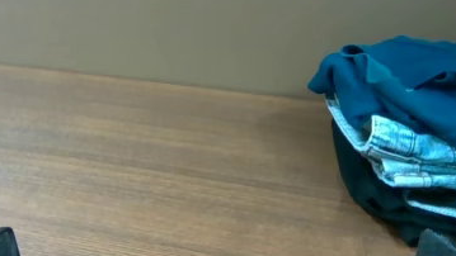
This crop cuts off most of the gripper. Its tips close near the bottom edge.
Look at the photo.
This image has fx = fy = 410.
**Question:** How much lateral travel brings the tool tip in line with the cloth at column 455, row 89?
**Answer:** Right: 23.2 centimeters.

**Question:** Tell me the distance from the viewpoint to the cloth at column 455, row 89.
**Answer:** 42.2 centimeters.

